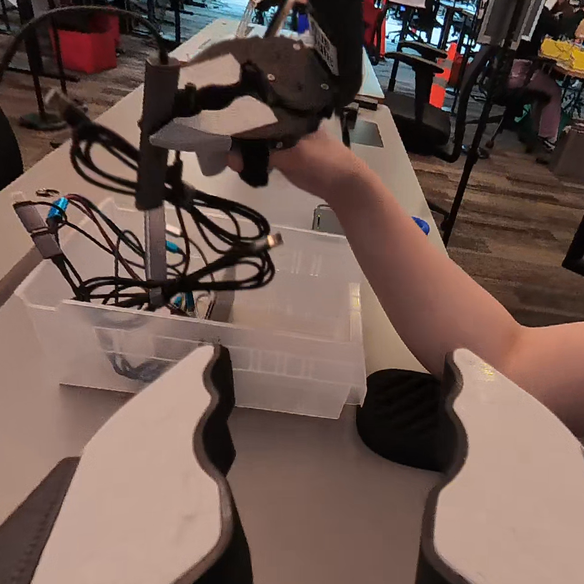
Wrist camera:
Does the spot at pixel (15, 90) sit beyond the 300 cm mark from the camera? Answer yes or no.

yes

